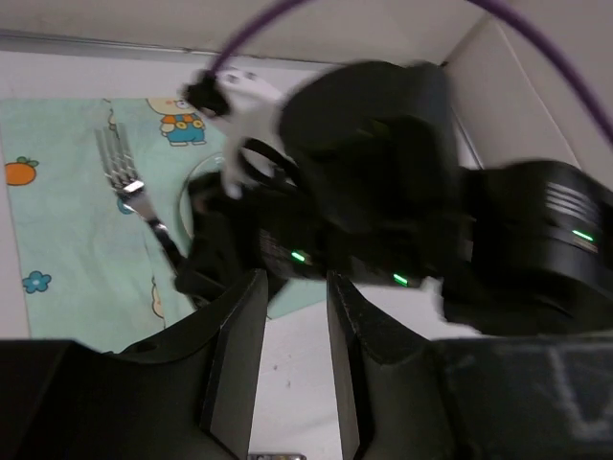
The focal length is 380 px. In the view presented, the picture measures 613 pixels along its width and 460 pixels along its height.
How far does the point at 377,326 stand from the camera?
0.286 ft

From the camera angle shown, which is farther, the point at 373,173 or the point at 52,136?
the point at 52,136

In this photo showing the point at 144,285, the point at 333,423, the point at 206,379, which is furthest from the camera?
the point at 333,423

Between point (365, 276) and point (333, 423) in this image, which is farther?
point (333, 423)

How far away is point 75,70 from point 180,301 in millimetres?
358

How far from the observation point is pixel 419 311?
0.60 metres

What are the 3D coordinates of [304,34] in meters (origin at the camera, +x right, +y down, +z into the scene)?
(-0.009, -0.365, 0.678)

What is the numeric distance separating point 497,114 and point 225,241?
810mm

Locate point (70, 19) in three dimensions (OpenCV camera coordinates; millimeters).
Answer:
(-332, -299, 515)

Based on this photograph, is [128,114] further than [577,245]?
Yes

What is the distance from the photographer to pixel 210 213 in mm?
217

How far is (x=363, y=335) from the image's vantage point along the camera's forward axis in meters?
0.08

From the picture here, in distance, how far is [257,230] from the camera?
0.23 meters

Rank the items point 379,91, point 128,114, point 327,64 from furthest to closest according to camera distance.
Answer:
point 327,64 → point 128,114 → point 379,91

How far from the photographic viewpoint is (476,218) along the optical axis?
0.596 feet

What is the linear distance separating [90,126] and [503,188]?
51.2 centimetres

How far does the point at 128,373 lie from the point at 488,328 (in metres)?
0.16

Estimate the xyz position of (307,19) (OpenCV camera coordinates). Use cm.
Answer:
(-0.2, -37.6, 64.9)

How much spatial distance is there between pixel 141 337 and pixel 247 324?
1.222 feet

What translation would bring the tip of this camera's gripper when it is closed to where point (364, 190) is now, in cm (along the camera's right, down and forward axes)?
(2.8, -3.5, 0.3)

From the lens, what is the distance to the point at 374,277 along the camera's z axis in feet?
0.65

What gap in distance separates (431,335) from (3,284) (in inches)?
22.38

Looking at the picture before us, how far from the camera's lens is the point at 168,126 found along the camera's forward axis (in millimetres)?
541

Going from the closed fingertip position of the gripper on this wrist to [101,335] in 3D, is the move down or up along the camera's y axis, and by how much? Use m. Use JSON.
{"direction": "down", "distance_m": 0.095}

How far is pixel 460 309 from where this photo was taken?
16.8 cm

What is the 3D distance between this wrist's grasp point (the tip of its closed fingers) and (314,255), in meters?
0.06

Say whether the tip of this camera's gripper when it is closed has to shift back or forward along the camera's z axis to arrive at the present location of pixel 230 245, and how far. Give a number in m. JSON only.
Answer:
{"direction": "forward", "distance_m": 0.073}
